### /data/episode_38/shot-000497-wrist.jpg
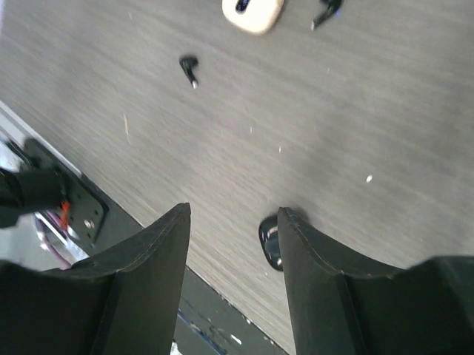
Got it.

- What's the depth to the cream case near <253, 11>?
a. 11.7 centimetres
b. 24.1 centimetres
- b. 24.1 centimetres
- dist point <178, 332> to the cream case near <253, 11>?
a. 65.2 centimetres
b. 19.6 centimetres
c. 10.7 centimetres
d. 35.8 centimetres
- d. 35.8 centimetres
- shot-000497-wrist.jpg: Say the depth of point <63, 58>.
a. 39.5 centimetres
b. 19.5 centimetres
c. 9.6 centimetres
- a. 39.5 centimetres
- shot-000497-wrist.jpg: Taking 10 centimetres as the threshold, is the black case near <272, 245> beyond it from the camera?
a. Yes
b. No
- a. Yes
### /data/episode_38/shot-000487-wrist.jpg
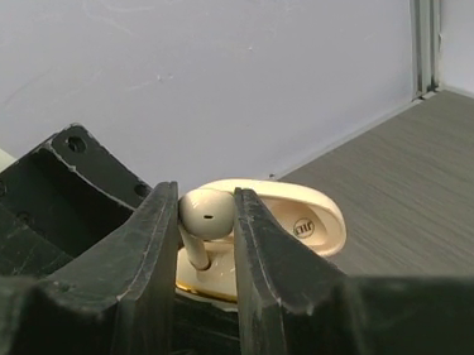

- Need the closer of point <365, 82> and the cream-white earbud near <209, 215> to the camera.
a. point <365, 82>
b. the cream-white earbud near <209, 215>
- b. the cream-white earbud near <209, 215>
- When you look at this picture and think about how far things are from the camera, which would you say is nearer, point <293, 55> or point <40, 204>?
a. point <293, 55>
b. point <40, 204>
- b. point <40, 204>
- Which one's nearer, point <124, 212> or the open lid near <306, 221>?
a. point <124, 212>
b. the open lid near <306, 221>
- b. the open lid near <306, 221>
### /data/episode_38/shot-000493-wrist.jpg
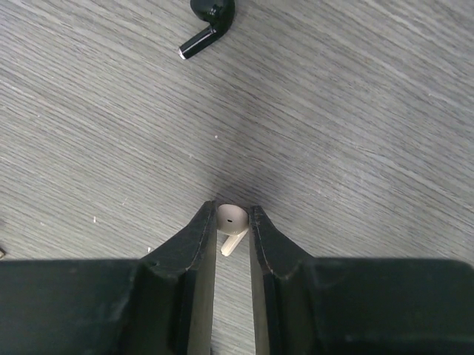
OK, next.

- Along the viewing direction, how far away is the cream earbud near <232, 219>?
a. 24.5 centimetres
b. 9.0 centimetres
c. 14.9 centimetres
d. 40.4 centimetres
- c. 14.9 centimetres
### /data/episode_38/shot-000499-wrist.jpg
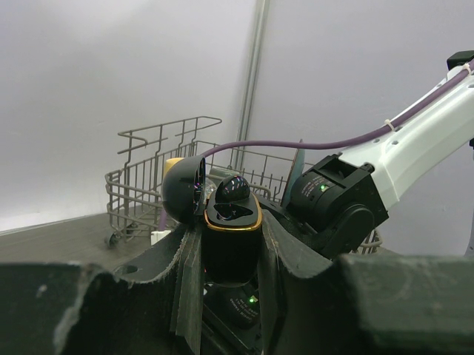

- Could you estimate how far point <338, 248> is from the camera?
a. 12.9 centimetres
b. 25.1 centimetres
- b. 25.1 centimetres
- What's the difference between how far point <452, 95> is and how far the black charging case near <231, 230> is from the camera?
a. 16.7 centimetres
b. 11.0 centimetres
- a. 16.7 centimetres
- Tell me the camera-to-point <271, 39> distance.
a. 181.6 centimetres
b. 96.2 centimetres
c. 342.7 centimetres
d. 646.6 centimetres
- b. 96.2 centimetres
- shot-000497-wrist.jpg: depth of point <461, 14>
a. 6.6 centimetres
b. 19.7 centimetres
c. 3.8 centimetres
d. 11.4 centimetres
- b. 19.7 centimetres
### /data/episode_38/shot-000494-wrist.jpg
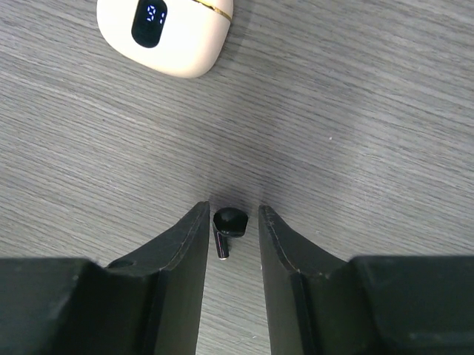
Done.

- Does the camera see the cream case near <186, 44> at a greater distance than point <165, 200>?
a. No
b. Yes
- a. No
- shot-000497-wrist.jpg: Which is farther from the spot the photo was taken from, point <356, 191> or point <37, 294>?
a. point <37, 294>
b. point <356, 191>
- b. point <356, 191>
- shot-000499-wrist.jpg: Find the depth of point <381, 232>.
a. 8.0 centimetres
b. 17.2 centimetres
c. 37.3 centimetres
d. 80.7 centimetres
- d. 80.7 centimetres
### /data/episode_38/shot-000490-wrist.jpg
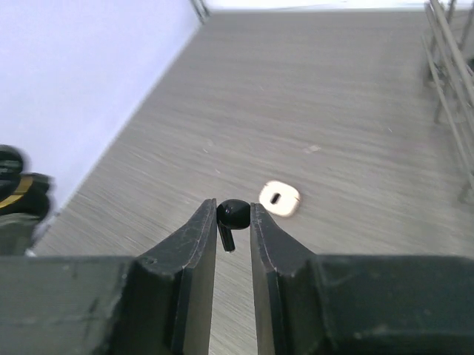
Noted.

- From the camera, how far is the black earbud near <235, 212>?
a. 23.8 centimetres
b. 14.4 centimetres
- b. 14.4 centimetres
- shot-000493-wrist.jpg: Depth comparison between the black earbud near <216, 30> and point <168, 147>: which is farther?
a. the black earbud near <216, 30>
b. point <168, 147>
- b. point <168, 147>
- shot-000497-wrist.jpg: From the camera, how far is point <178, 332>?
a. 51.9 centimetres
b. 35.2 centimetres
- b. 35.2 centimetres
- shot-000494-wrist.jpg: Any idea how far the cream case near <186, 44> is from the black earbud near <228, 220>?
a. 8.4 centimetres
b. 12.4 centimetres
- a. 8.4 centimetres
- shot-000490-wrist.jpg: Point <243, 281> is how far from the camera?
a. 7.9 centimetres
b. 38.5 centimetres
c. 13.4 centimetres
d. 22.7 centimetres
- b. 38.5 centimetres
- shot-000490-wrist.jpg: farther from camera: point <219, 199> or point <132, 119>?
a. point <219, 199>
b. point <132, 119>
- b. point <132, 119>
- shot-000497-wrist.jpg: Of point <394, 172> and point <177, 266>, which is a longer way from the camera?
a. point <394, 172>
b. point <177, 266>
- a. point <394, 172>
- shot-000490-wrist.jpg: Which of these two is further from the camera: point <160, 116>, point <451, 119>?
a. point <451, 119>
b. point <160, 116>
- b. point <160, 116>
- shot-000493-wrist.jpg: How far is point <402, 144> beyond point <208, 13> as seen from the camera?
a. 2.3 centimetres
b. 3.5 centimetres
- a. 2.3 centimetres
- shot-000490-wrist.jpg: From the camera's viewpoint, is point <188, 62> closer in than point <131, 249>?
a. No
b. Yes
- a. No
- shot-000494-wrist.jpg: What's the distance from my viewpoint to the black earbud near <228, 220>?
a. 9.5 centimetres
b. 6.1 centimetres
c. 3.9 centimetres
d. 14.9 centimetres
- d. 14.9 centimetres
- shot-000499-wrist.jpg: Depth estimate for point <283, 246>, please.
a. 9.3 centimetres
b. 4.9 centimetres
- a. 9.3 centimetres
